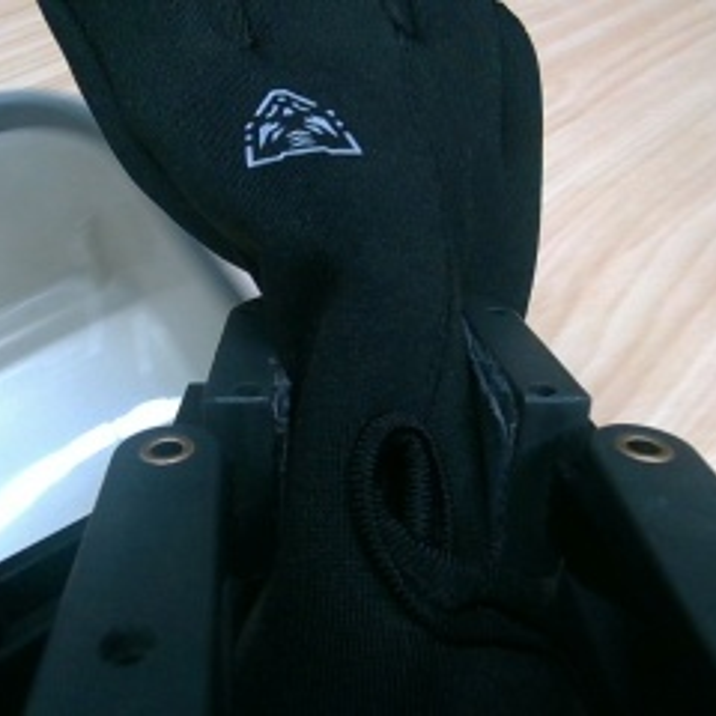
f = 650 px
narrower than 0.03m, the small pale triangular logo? Yes.
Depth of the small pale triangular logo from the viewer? 0.104m.
